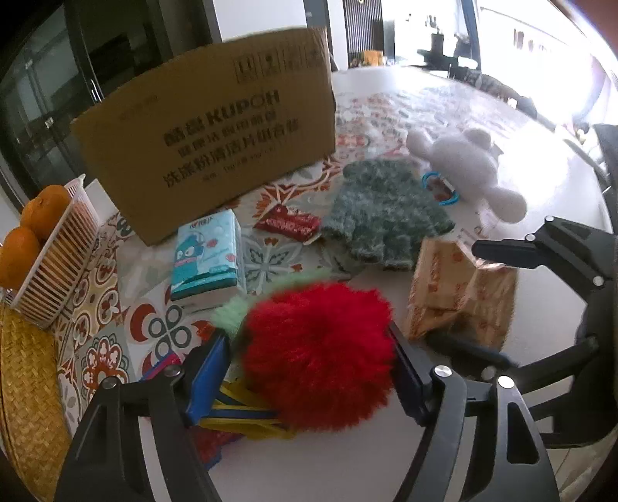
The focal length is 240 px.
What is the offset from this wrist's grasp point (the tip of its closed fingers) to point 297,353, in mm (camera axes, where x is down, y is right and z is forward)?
(-2, -3, -48)

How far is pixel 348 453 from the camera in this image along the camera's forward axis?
10.1cm

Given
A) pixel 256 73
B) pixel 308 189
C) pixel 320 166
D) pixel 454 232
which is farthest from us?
pixel 320 166

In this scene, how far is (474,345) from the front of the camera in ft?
0.308

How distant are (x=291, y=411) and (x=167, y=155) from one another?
19.6 centimetres

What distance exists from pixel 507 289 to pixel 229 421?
171 mm

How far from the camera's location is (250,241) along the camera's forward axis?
0.198 metres

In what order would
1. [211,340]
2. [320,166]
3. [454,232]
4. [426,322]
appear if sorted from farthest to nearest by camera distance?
[320,166] → [454,232] → [426,322] → [211,340]

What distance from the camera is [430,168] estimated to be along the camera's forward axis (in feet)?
0.763

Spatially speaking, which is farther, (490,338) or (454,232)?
(454,232)

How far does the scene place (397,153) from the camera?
256 mm

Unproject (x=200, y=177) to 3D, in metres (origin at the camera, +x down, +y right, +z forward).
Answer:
(-0.076, -0.095, 0.188)

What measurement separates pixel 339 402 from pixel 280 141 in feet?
0.707

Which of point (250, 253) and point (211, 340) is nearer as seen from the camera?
point (211, 340)

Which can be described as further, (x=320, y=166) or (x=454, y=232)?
(x=320, y=166)

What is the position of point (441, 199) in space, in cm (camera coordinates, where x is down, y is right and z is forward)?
(-6.3, 13.5, 20.3)

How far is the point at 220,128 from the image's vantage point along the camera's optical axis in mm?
166

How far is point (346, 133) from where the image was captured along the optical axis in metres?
0.295

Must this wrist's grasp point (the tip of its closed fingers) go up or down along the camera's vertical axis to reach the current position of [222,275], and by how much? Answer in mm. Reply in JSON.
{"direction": "up", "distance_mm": 26}

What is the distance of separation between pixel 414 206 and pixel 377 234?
4.7cm

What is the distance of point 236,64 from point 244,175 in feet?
0.357

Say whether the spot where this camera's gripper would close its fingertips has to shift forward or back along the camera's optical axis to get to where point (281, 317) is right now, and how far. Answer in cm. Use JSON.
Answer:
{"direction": "back", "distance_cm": 3.7}

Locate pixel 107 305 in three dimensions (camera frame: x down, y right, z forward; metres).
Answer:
(0.044, -0.203, 0.176)

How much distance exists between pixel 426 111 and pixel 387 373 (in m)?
0.470

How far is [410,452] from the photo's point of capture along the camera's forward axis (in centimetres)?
9.5

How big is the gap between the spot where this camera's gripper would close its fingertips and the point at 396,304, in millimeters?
65

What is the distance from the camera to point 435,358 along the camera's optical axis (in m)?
0.123
